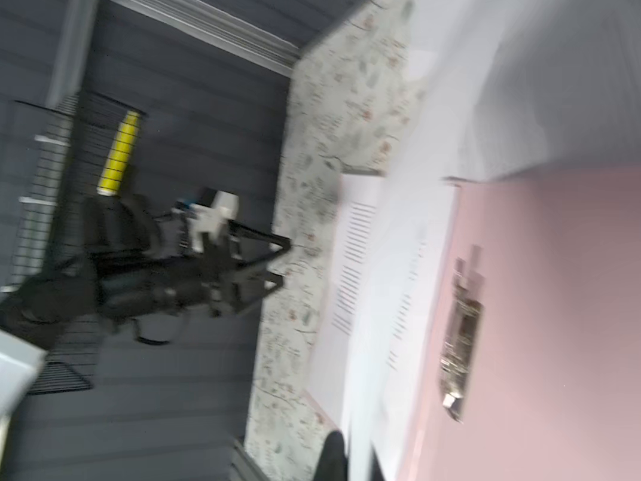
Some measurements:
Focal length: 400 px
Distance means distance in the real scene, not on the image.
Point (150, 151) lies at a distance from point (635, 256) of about 73 centimeters.
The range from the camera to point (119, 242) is 45 centimeters.
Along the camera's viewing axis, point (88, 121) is 68 centimeters out.
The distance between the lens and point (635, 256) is 26 centimeters.
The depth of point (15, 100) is 64 centimeters.
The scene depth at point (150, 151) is 74 centimeters.
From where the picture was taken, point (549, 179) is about 31 centimeters away.
